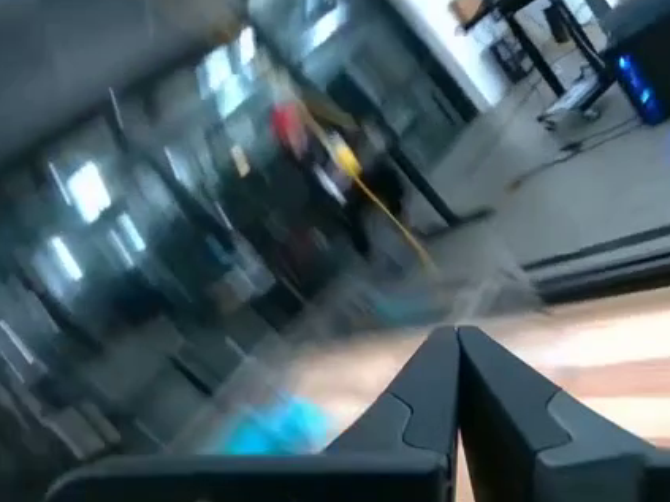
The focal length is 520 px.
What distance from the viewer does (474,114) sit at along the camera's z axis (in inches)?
158.58

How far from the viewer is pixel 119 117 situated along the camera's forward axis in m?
3.226

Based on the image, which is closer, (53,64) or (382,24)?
(53,64)

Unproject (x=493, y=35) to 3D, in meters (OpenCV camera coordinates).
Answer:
(1.267, -1.723, 3.968)

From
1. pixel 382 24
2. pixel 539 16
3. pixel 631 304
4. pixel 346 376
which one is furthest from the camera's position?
pixel 382 24

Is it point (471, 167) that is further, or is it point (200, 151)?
point (471, 167)

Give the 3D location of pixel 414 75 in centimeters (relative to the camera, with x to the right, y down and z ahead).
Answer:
(63.6, -139.2, 402.8)

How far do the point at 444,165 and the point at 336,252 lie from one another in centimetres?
120.6

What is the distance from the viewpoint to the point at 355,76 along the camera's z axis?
3810 millimetres

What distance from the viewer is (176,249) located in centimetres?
332.1

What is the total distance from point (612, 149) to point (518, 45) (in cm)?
141.4

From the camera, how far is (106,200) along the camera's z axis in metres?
3.224

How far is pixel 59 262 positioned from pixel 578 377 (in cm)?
329.3

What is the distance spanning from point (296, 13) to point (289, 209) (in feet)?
4.745

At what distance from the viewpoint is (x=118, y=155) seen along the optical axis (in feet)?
10.613

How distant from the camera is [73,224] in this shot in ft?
10.439

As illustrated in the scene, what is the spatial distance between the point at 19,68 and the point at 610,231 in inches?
124.46

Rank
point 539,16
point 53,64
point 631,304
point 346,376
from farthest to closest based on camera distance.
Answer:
point 539,16 → point 53,64 → point 346,376 → point 631,304

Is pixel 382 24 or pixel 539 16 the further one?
pixel 382 24

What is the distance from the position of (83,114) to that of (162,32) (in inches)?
27.65

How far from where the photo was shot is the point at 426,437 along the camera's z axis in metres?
0.060

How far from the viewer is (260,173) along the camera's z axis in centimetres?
325.8

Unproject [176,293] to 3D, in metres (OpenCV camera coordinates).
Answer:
(-0.955, 0.265, 3.319)
